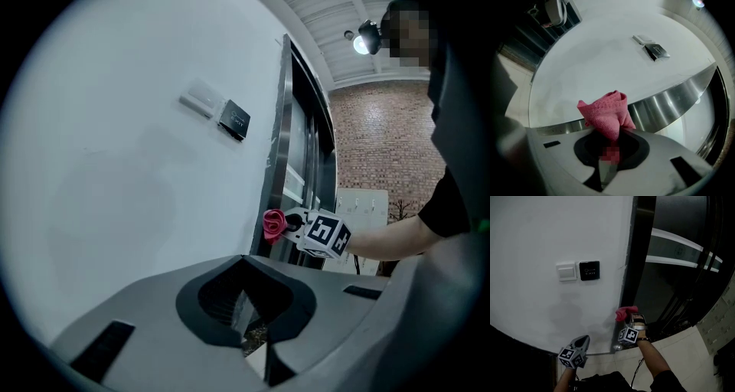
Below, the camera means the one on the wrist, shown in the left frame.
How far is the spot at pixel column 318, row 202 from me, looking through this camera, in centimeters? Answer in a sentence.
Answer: The distance from the camera to the spot at pixel column 318, row 202 is 150.3 cm.
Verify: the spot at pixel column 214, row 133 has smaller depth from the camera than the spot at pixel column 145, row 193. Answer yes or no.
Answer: no
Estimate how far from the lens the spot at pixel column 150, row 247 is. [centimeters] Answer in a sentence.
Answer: Seen from the camera, the spot at pixel column 150, row 247 lies at a depth of 16.7 cm.
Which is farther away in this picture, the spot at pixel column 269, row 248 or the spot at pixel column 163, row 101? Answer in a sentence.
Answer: Depth comparison of the spot at pixel column 269, row 248 and the spot at pixel column 163, row 101: the farther is the spot at pixel column 269, row 248.
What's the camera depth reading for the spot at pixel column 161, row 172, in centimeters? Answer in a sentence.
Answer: The spot at pixel column 161, row 172 lies at roughly 18.3 cm from the camera.
